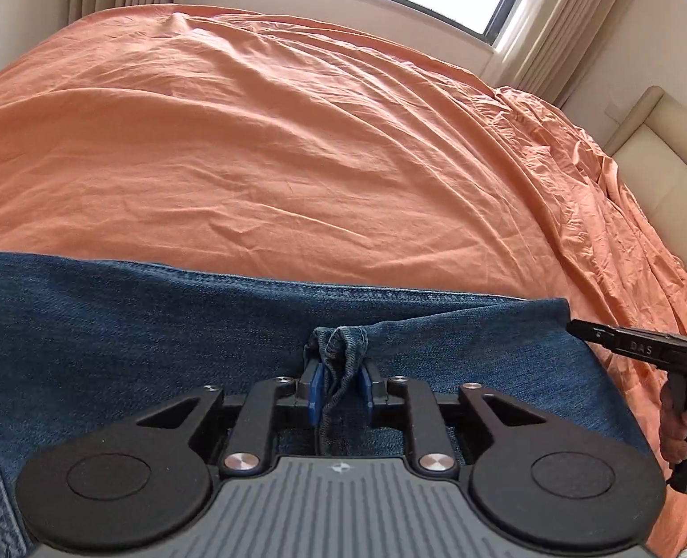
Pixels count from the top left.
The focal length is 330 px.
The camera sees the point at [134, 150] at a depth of 20.3 centimetres.
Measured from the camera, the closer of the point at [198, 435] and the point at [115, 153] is the point at [198, 435].
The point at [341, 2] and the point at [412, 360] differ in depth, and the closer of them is the point at [412, 360].
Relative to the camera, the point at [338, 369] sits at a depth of 14.1 centimetres.
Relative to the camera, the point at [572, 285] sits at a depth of 31.4 centimetres.
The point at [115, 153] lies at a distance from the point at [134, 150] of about 1.6 centimetres.
